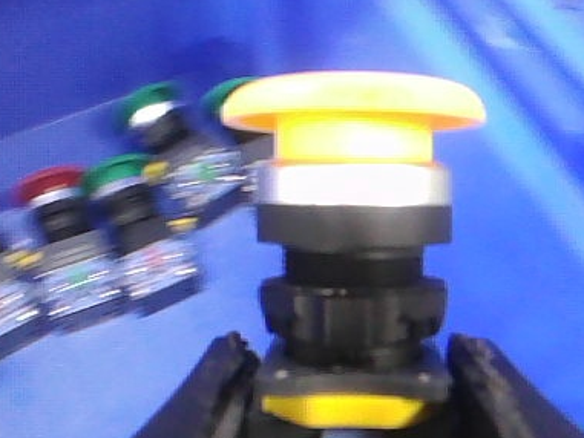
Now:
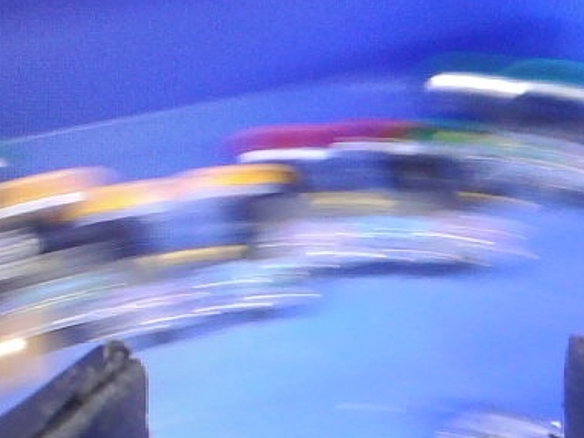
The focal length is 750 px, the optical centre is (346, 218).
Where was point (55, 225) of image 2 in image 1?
out of view
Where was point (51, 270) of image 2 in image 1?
out of view
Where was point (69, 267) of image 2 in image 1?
out of view
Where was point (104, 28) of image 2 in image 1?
out of view
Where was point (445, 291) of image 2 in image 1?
[97, 332]
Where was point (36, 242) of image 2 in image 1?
out of view
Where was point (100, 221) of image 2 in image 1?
out of view
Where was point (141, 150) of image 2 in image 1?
out of view
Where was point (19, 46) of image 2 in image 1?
out of view
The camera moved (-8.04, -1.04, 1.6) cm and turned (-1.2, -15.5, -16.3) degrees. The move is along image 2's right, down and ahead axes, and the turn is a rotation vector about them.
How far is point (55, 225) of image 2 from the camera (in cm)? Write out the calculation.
Match in image 1: out of view, so can't triangulate
Estimated depth ≈ 35.7 cm
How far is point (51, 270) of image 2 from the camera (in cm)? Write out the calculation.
Match in image 1: out of view, so can't triangulate
Estimated depth ≈ 34.8 cm
